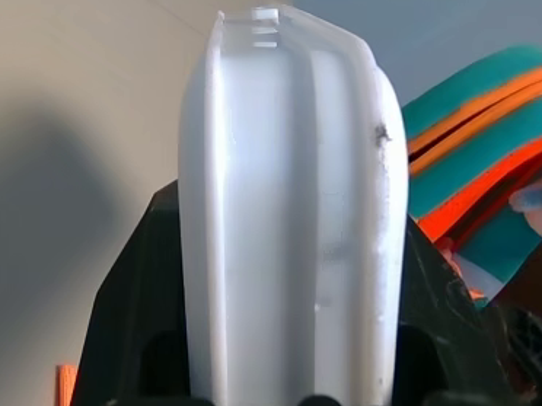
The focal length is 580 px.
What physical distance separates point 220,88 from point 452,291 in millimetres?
43

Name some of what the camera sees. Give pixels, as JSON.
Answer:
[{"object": "pencil case", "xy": [494, 141]}]

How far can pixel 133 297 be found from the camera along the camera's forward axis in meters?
0.08

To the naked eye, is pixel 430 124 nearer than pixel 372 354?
No

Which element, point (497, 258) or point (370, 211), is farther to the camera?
point (497, 258)

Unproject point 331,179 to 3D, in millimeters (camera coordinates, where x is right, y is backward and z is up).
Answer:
(7, -72, 3)

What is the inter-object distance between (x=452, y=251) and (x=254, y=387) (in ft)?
1.26

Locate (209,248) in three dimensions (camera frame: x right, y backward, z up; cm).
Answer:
(-0.8, -7.2, -0.6)

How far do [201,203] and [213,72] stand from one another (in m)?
0.02

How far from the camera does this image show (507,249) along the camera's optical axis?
423 millimetres

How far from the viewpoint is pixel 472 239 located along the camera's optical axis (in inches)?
16.58

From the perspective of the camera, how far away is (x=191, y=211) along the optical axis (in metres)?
0.07

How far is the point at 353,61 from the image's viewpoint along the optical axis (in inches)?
2.92

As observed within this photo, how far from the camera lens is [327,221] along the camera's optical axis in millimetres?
72

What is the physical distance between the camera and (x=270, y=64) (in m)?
0.07

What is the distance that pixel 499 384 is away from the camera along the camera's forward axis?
0.07 m
